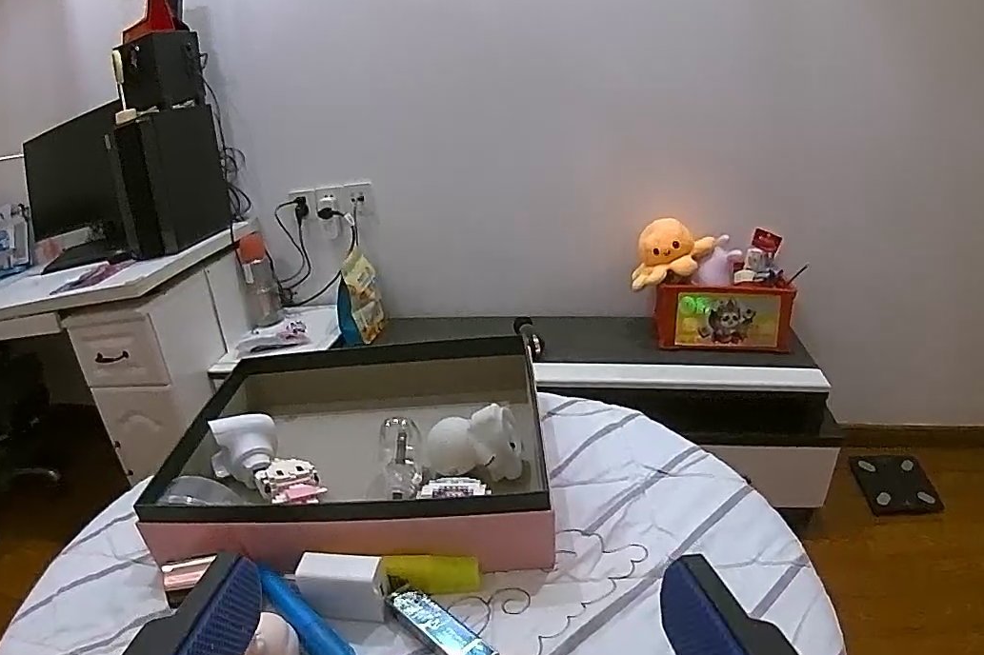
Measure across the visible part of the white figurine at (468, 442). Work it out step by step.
Actual size ≈ 6.9 cm
Edges: (426, 442), (520, 442)
Size in pixels = 520 - 426 = 94 px
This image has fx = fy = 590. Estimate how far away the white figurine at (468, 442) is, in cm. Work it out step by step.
Distance = focal length * actual size / size in pixels = 590 * 6.9 / 94 = 43.3 cm
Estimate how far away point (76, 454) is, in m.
1.921
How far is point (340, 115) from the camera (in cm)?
138.2
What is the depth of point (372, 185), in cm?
146.5
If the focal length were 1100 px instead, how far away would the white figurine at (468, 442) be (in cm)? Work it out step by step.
Distance = focal length * actual size / size in pixels = 1100 * 6.9 / 94 = 80.7 cm
